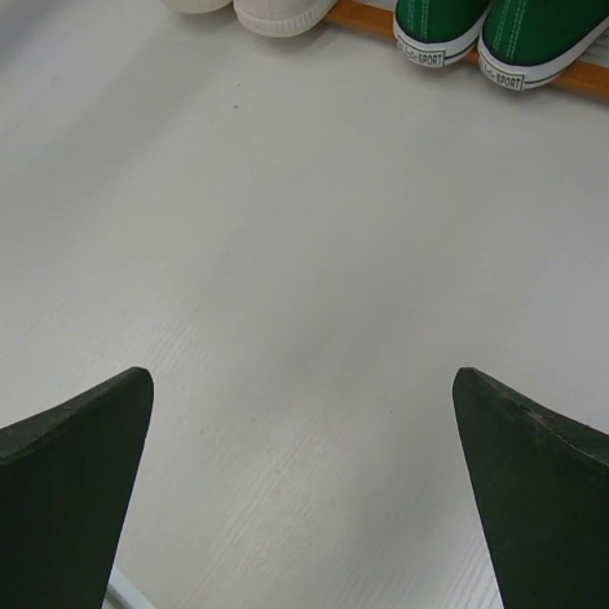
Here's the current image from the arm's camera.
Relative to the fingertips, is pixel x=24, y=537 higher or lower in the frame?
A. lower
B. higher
A.
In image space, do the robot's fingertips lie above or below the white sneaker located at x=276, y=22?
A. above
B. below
B.
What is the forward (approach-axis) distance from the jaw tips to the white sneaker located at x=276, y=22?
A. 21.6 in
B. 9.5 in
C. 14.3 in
C.
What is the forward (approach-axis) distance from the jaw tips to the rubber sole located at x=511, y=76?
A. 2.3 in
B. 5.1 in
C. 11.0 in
C.
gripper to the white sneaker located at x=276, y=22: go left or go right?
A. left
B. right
A.
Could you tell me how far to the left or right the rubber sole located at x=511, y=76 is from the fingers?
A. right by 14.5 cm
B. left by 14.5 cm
A.
